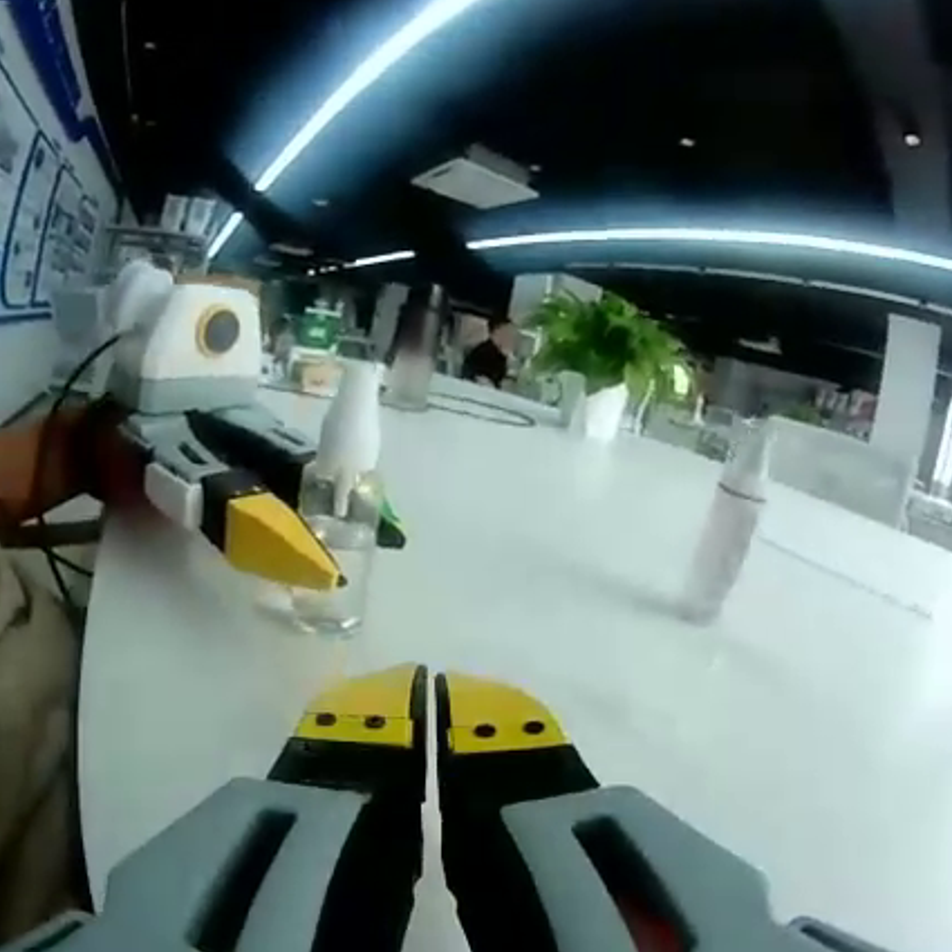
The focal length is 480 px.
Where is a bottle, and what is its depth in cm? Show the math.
Pixel: (341, 496)
Edge pixels: (301, 495), (382, 499)
Size in the image = √((382 − 301)² + (499 − 495)²) = 81 px
Real size ≈ 3.1 cm
Distance = focal length × real size / size in the image = 480 × 3.1 / 81 = 18.4 cm
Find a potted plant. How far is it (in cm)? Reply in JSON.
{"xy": [623, 355], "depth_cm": 90.0}
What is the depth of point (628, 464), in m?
0.766
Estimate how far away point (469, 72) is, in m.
2.419
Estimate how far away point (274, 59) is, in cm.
243.8
